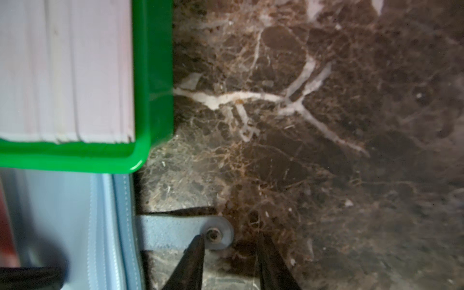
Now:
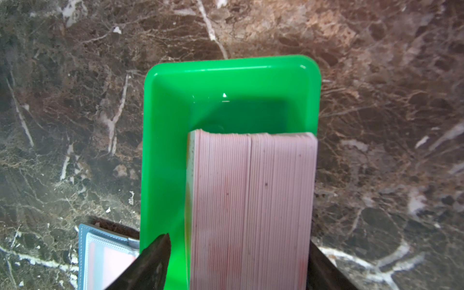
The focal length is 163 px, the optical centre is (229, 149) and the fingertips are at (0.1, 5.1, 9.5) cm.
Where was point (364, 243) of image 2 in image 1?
[269, 71]
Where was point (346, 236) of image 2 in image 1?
[249, 71]
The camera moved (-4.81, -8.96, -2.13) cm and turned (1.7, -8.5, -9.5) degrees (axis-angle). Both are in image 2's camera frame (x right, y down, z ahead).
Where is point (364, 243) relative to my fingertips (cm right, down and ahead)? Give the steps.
In image 1: (269, 71)
Lens distortion: small
Corrected for the turn = (269, 71) rotated by (-1.7, 8.5, 9.5) degrees = (308, 83)
Disparity in y = 83 − 243 = -160 px
Pixels from centre = 83 − 149 = -66 px
Depth = (focal length × move down − pixels from centre × move ahead) ÷ disparity = (163 × (-8.96) − (-66) × (-2.13)) ÷ (-160) = (-1460.48 − 140.58) ÷ (-160) = -1601.06 ÷ (-160) = 10.0 cm
Right of the camera ≈ 8.3 cm
Down from the camera ≈ 5.4 cm
Offset = (right, down, depth) − fingertips = (8.3, 5.4, 10.0) − (0.1, 5.1, 9.5) = (8.2, 0.3, 0.5) cm
Between the fingers? no
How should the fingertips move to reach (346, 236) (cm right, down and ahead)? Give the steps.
In image 1: (249, 71)
Lens distortion: small
Corrected for the turn = (249, 71) rotated by (-1.7, 8.5, 9.5) degrees = (286, 81)
Disparity in y = 81 − 236 = -155 px
Pixels from centre = 81 − 149 = -68 px
Depth = (focal length × move down − pixels from centre × move ahead) ÷ disparity = (163 × (-8.96) − (-68) × (-2.13)) ÷ (-155) = (-1460.48 − 144.84) ÷ (-155) = -1605.32 ÷ (-155) = 10.4 cm
Right of the camera ≈ 7.5 cm
Down from the camera ≈ 5.3 cm
Offset = (right, down, depth) − fingertips = (7.5, 5.3, 10.4) − (0.1, 5.1, 9.5) = (7.4, 0.2, 0.9) cm
Between the fingers? no
